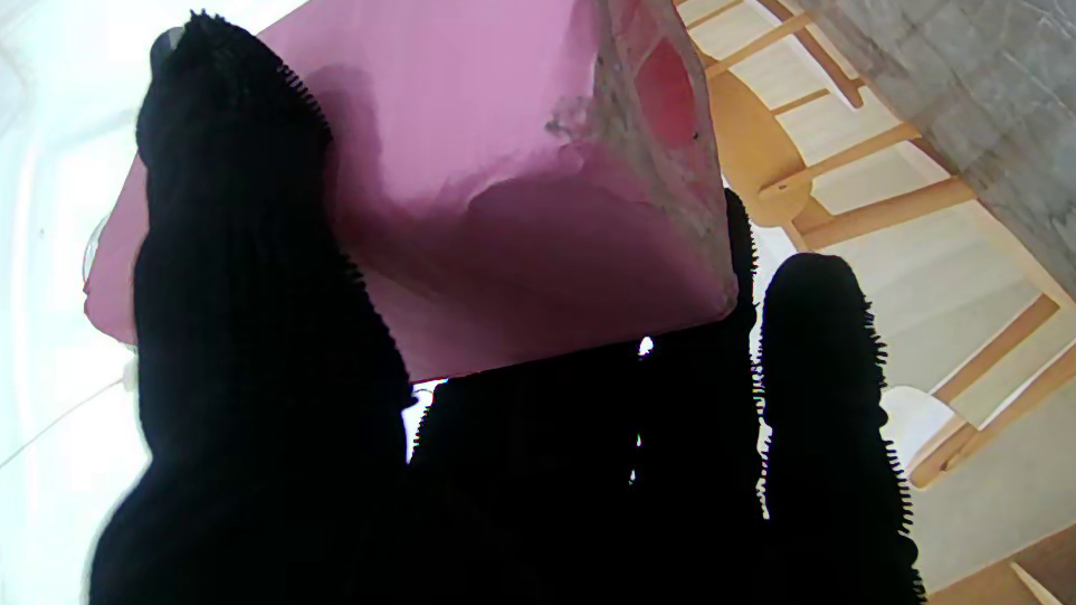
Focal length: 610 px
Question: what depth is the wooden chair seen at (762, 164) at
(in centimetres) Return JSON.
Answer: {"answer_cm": 43.5}

